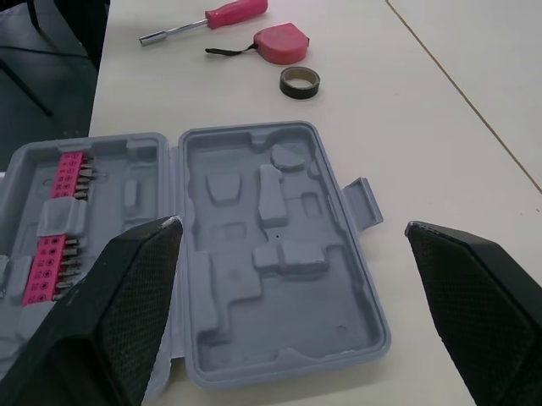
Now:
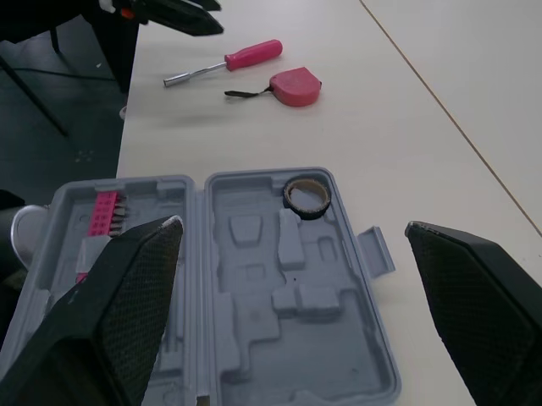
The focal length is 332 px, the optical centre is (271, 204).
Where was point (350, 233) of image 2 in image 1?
[336, 188]
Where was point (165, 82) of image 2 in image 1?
[141, 40]
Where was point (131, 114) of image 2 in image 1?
[104, 74]
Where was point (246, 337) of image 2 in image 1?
[226, 296]
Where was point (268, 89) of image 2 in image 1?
[252, 46]
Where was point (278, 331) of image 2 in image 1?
[260, 290]
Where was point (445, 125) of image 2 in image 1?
[438, 77]
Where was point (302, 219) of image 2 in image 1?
[284, 175]
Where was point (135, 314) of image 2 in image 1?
on the gripper
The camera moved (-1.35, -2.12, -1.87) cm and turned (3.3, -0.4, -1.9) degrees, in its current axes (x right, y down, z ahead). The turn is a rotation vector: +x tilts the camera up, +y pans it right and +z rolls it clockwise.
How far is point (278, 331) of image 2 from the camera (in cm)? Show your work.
In image 1: (260, 290)
Lens distortion: small
With the camera's turn undone = (260, 290) rotated by (-3.3, 0.4, 1.9) degrees = (259, 310)
Disparity in y = 310 - 331 = -21 px
Pixels from centre = 310 - 204 = 106 px
Depth = (focal length · move down - pixels from centre · move ahead) / disparity = (332 · (-2.12) - 106 · (-1.87)) / (-21) = (-703.84 - (-198.22)) / (-21) = -505.62 / (-21) = 24.1 cm
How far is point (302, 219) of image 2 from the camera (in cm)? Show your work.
In image 1: (284, 175)
Lens distortion: small
With the camera's turn undone = (284, 175) rotated by (-3.3, 0.4, 1.9) degrees = (287, 195)
Disparity in y = 195 - 219 = -24 px
Pixels from centre = 195 - 204 = -9 px
Depth = (focal length · move down - pixels from centre · move ahead) / disparity = (332 · (-2.12) - (-9) · (-1.87)) / (-24) = (-703.84 - 16.83) / (-24) = -720.67 / (-24) = 30.0 cm
